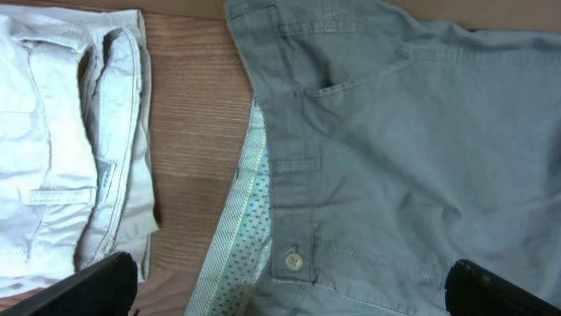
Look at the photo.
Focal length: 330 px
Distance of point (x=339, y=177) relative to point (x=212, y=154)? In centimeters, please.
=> Roughly 12.8 cm
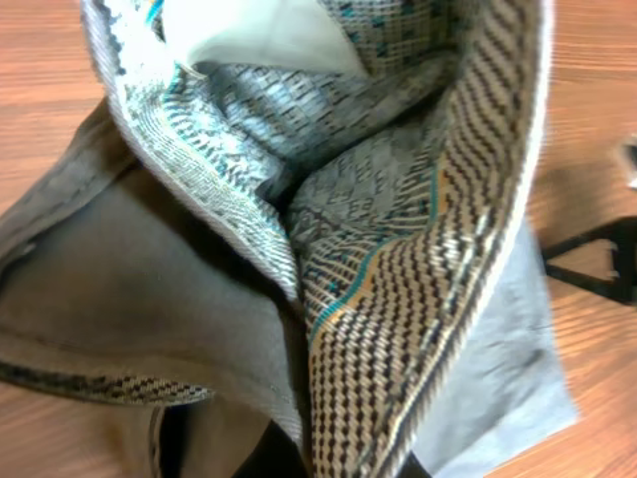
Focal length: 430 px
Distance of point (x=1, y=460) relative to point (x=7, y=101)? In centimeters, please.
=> Roughly 20.0 cm
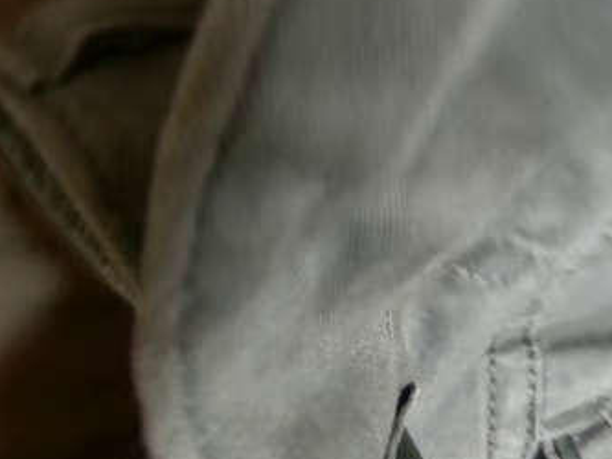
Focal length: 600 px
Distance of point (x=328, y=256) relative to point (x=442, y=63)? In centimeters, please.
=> Roughly 4.6 cm
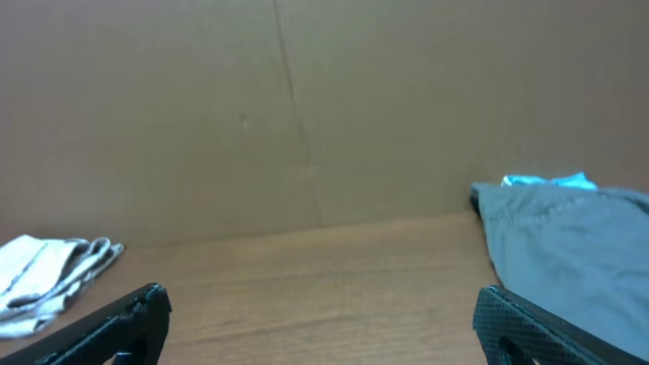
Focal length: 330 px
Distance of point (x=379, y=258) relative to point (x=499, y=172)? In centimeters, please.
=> Roughly 27.4 cm
